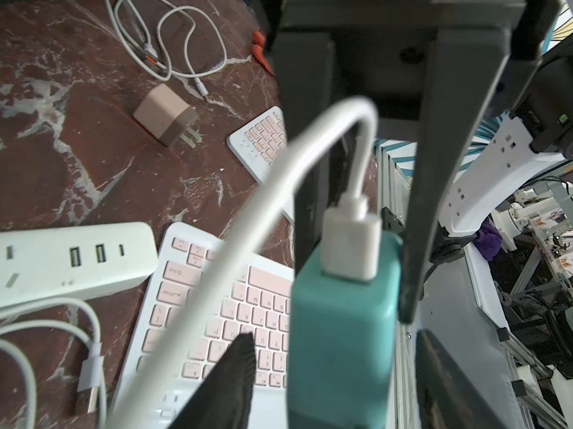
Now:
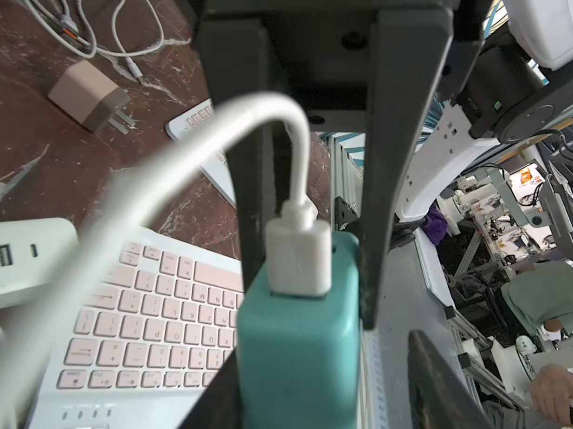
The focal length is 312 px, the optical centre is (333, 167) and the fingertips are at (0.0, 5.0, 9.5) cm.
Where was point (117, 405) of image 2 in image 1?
[182, 393]
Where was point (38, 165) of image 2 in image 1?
[125, 176]
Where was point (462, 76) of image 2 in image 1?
[516, 93]
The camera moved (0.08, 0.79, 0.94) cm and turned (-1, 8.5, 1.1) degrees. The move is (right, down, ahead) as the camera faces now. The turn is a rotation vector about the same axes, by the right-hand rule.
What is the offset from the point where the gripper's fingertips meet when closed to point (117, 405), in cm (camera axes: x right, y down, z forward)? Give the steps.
Same point in image 1: (182, 393)
Lens distortion: small, but non-square pixels can throw off triangulation
Depth by eye ~ 20.4 cm
Right of the camera ~ -14.1 cm
Down from the camera ~ 14.7 cm
Offset = (right, down, depth) - fingertips = (-14.1, 14.7, 20.4) - (0.0, 5.0, 9.5) = (-14.1, 9.7, 10.9) cm
Between the fingers? no
